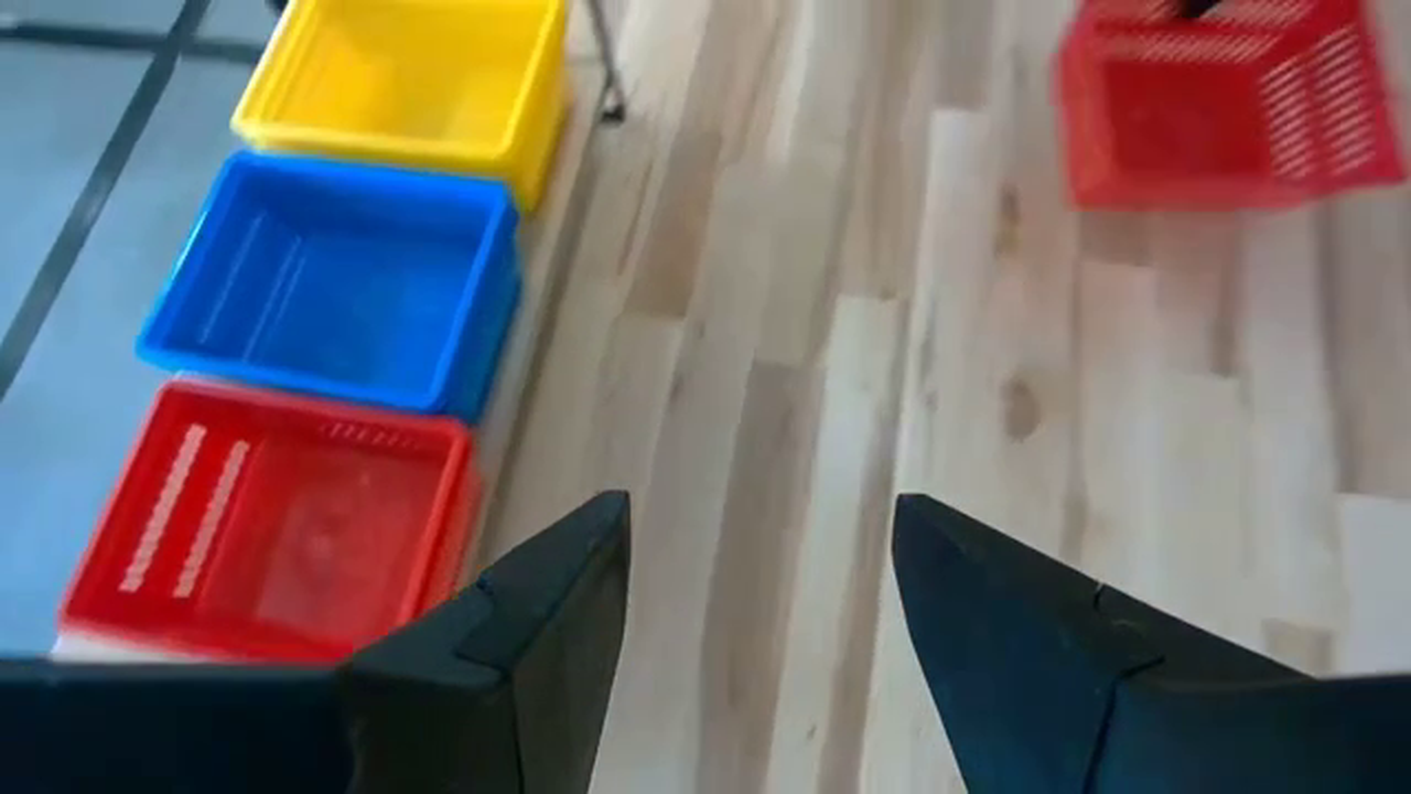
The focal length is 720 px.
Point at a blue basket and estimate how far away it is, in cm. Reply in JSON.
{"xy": [340, 296], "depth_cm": 39.8}
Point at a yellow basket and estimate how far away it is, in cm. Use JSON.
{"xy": [413, 84], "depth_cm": 44.2}
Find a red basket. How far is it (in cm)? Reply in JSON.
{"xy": [281, 539], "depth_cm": 36.7}
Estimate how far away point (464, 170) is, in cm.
35.0
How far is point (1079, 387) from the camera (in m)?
0.40
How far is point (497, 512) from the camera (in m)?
0.41
